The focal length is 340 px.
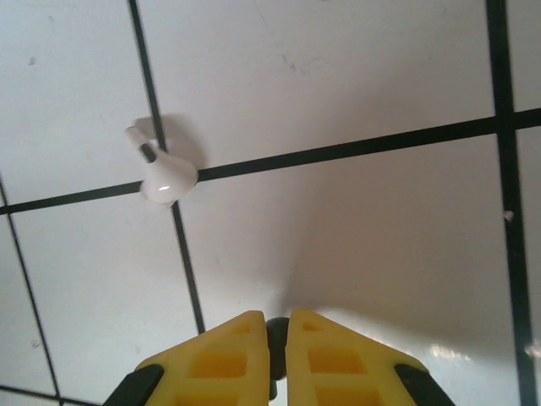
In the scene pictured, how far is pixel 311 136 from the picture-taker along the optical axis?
95 mm

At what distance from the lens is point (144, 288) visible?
0.132 meters

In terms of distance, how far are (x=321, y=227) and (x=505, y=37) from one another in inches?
2.48

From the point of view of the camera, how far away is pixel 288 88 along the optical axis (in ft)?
0.312

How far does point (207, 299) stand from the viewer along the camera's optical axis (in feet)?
0.396

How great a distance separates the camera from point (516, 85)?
75 millimetres

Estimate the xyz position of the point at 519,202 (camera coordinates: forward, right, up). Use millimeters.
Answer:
(79, 59, 1)

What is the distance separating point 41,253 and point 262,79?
132 mm

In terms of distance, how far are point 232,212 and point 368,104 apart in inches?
2.08

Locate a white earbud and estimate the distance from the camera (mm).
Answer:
(167, 177), 102 mm

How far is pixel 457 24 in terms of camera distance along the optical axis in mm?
77

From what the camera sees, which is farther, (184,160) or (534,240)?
(184,160)

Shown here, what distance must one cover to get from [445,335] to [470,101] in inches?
2.43

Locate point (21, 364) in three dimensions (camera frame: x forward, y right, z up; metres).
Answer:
(0.179, -0.134, -0.086)

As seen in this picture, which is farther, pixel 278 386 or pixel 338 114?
pixel 278 386

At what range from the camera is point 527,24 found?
72 mm

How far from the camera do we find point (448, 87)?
80mm
